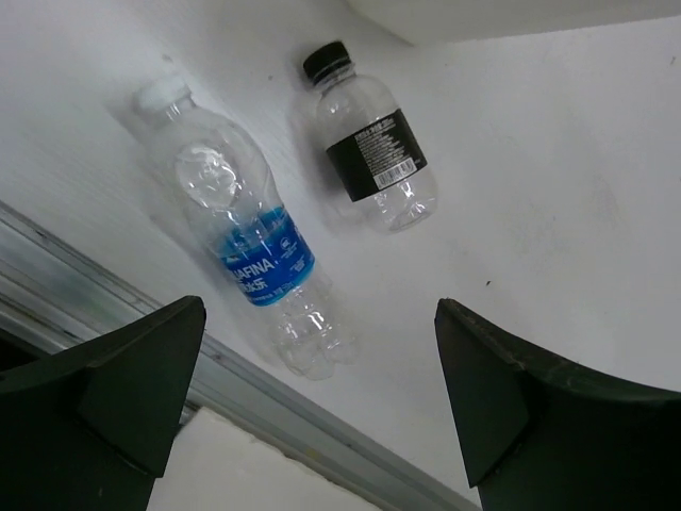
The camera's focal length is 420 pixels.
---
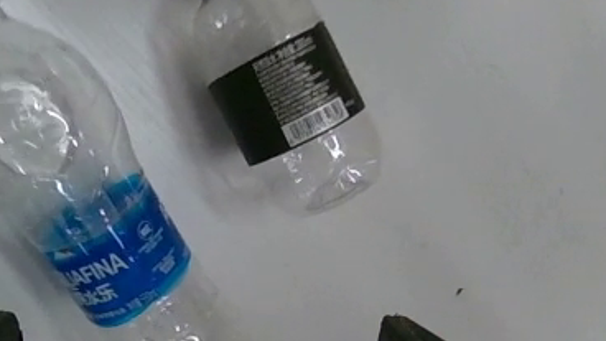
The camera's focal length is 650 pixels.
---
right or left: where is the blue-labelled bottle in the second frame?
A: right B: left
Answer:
B
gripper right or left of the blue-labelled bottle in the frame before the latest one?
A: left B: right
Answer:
B
